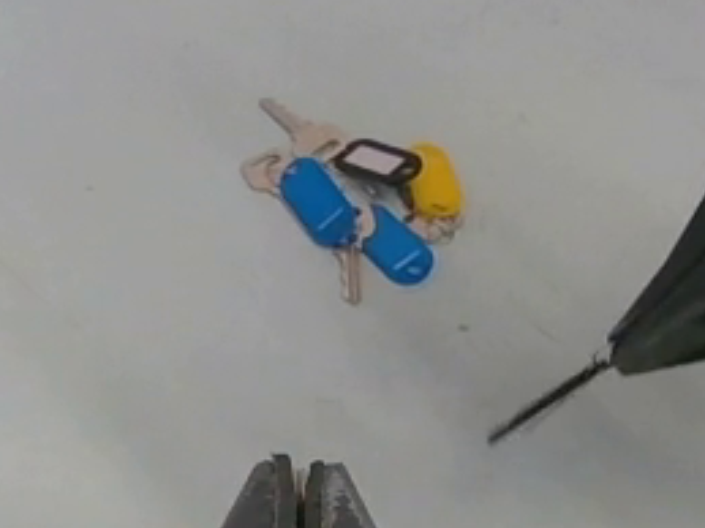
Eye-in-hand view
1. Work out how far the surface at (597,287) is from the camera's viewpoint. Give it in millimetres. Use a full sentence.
The camera is separated from the surface at (597,287) by 468 mm.
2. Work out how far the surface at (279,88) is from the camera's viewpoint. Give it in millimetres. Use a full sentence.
The camera is separated from the surface at (279,88) by 535 mm.
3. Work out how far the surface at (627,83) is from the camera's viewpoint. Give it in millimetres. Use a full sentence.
The camera is separated from the surface at (627,83) by 551 mm.
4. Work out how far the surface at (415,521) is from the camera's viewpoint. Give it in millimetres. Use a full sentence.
The camera is separated from the surface at (415,521) by 393 mm.
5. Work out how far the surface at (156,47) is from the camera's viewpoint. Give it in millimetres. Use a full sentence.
The camera is separated from the surface at (156,47) by 549 mm.
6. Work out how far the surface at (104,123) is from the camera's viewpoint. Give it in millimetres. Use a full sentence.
The camera is separated from the surface at (104,123) by 514 mm.
